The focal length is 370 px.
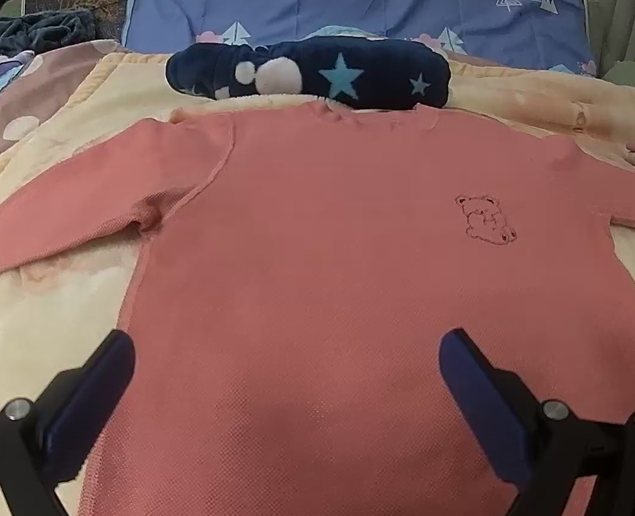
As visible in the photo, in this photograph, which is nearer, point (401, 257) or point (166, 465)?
point (166, 465)

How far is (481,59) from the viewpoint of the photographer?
699mm

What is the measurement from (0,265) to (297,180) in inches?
10.12

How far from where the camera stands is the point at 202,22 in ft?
2.734

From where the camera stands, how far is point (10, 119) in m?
0.428

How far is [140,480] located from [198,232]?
6.59 inches

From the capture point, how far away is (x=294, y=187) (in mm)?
287

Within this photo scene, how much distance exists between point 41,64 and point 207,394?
2.324 ft

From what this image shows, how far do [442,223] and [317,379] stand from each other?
0.154m

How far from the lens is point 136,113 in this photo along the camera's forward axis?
42.9 cm

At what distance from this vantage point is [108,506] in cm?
12.5

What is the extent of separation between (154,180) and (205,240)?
9.1cm

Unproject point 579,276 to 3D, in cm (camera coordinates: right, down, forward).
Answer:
(20.4, 1.9, 23.6)

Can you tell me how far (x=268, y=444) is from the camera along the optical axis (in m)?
0.160

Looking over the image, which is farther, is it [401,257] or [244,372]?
[401,257]

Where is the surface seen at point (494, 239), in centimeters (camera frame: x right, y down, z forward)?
(13.5, -1.1, 26.0)

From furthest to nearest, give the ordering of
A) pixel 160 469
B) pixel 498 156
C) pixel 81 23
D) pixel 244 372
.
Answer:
pixel 81 23 → pixel 498 156 → pixel 244 372 → pixel 160 469

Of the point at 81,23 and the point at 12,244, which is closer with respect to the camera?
the point at 12,244

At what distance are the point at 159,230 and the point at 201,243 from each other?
1.48 inches

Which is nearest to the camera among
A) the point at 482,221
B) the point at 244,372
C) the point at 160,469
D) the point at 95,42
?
the point at 160,469

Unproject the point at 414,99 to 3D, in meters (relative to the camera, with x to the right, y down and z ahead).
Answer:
(0.121, -0.189, 0.410)

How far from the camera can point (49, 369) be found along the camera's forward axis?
0.166 meters

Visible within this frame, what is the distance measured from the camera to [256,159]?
0.309 metres
